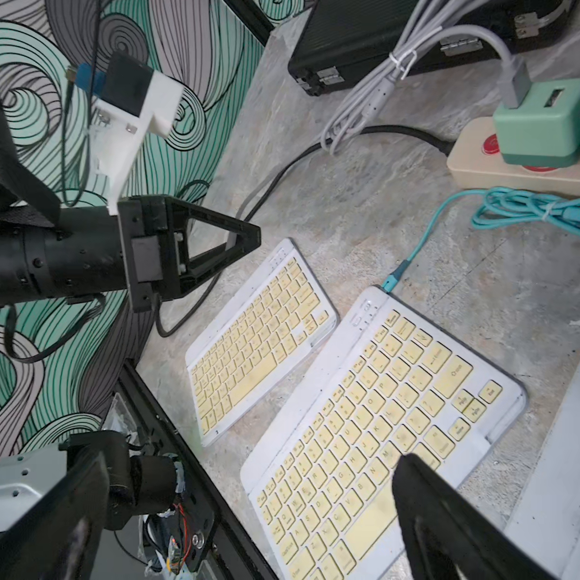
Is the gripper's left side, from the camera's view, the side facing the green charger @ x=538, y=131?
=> no
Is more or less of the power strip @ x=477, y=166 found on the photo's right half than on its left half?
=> more
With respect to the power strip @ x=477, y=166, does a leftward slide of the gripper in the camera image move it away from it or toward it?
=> away from it
